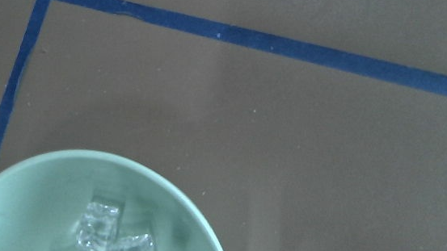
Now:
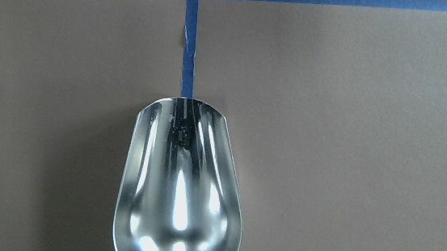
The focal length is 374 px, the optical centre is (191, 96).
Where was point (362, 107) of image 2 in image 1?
out of view
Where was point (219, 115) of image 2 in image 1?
out of view
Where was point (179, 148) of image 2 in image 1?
out of view
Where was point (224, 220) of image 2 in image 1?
out of view
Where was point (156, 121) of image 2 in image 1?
out of view
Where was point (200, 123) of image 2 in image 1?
out of view
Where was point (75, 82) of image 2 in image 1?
out of view
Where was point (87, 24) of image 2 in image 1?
out of view
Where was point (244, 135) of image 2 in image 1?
out of view
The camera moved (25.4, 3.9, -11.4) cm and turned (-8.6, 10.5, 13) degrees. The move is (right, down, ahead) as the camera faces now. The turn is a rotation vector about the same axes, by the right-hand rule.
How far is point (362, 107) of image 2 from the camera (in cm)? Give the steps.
Same point in image 1: out of view, so can't triangulate
Depth ≈ 31.6 cm
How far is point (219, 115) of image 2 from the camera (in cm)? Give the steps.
Same point in image 1: out of view, so can't triangulate
Depth ≈ 31.0 cm
